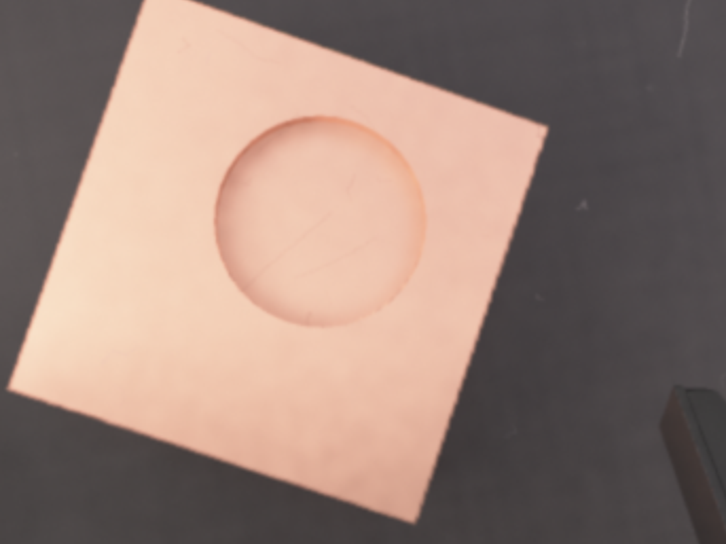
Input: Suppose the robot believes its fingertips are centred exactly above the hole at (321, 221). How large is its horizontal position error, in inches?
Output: ~1.2 inches
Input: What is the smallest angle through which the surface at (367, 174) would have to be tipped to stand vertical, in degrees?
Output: ~90°
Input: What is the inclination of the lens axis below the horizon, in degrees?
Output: ~85°
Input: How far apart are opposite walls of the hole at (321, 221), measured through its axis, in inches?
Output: ~1.4 inches
